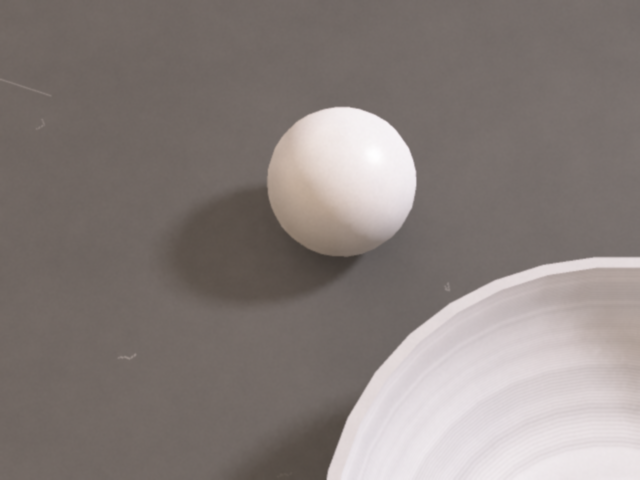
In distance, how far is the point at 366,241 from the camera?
11.60 inches

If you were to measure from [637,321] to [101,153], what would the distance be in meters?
0.170

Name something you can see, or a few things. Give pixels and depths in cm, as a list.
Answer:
- ball [341,181]: 28.4 cm

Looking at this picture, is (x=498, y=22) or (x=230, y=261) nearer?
(x=230, y=261)

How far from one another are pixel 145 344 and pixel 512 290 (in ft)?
0.340

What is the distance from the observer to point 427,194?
330mm

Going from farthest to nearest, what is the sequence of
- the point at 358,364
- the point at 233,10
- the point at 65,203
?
1. the point at 233,10
2. the point at 65,203
3. the point at 358,364

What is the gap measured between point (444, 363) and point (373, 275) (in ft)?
0.182

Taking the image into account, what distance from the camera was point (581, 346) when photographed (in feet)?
0.907

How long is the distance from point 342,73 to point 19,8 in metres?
0.117

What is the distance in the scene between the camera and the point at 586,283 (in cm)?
26.8

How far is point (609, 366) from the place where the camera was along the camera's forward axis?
0.911 ft

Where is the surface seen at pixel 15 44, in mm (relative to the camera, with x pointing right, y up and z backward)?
(-104, 67, -365)

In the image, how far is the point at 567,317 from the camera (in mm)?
273

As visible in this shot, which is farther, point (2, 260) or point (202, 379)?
point (2, 260)

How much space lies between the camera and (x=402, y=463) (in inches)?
10.12

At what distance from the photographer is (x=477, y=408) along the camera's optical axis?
27.1cm

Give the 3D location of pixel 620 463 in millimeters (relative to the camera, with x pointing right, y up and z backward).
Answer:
(77, -57, -275)
